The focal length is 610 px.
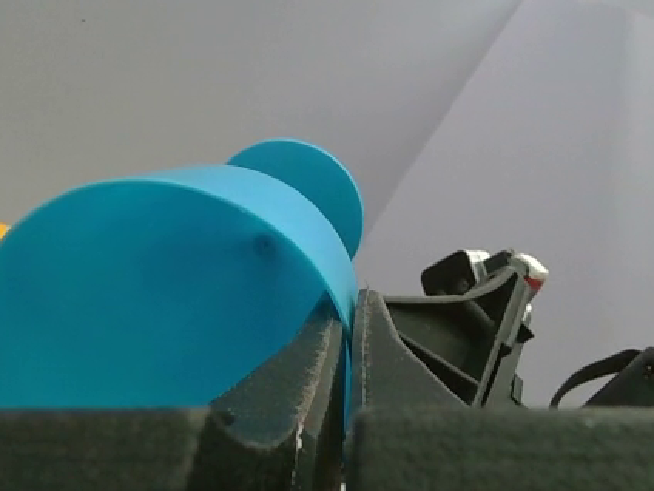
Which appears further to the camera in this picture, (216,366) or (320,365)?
(216,366)

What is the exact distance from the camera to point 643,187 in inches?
32.94

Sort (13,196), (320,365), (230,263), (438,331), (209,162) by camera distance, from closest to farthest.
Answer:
(320,365)
(230,263)
(438,331)
(13,196)
(209,162)

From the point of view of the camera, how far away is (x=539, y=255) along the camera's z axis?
919 mm

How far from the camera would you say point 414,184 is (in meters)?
1.08

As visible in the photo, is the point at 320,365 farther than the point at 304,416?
Yes

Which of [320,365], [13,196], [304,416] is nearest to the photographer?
[304,416]

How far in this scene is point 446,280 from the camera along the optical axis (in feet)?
1.18

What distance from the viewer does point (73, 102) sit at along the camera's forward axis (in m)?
0.67

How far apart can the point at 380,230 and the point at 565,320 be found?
14.72 inches

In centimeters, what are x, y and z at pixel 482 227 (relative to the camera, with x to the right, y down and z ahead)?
(25.8, -3.0, 98.7)

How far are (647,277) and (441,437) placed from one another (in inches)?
35.45

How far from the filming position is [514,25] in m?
1.01

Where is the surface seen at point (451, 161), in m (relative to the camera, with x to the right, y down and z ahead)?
(0.219, -0.148, 1.044)

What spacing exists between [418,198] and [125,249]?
0.94 m

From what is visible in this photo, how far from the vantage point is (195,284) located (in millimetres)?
176

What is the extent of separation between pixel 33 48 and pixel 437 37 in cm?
58.4

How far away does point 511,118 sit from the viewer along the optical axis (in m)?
0.99

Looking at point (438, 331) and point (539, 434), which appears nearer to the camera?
point (539, 434)

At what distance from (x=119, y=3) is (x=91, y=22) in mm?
34

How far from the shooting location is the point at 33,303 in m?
0.15

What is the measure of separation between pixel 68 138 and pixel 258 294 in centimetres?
59.7

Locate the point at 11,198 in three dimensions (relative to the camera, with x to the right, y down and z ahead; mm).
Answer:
(-347, -53, 697)
